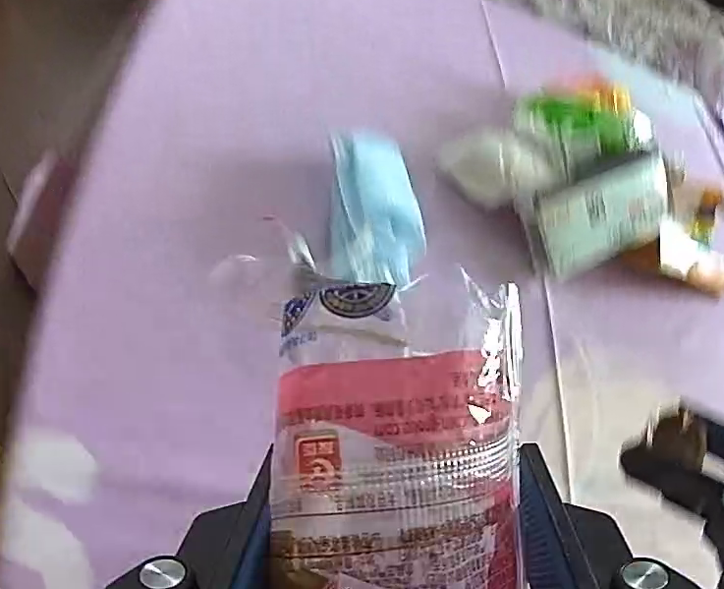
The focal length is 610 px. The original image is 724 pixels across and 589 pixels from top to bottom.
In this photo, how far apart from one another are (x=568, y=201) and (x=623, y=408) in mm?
107

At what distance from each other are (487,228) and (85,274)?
193 mm

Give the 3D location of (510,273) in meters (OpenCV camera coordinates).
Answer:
(0.073, -0.010, 0.293)

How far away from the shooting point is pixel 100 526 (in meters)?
0.175

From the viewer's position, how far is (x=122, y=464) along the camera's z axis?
188mm

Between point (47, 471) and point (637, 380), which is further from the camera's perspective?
point (637, 380)

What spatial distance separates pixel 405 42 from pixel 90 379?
281mm

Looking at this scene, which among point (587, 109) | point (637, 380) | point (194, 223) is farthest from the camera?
point (587, 109)

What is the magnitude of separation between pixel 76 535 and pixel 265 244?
0.454 feet

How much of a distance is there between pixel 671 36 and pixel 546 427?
2.698ft

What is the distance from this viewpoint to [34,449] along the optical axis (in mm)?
178

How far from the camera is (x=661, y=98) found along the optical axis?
0.478 metres

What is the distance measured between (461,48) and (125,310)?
0.940 ft

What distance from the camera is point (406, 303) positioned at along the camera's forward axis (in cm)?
10.4

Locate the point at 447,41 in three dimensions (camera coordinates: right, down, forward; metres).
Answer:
(0.056, -0.171, 0.382)

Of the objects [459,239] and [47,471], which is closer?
[47,471]

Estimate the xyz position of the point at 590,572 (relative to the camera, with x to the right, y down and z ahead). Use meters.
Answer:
(0.032, 0.040, 0.075)

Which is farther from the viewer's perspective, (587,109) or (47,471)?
(587,109)

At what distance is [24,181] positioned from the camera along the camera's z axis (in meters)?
0.772

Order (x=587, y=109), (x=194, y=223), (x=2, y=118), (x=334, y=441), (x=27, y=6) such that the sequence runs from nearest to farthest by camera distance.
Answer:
(x=334, y=441) → (x=194, y=223) → (x=587, y=109) → (x=2, y=118) → (x=27, y=6)

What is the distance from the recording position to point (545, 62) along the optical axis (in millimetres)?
420

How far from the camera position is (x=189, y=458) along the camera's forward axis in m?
0.197

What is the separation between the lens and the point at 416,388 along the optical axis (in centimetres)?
9.6
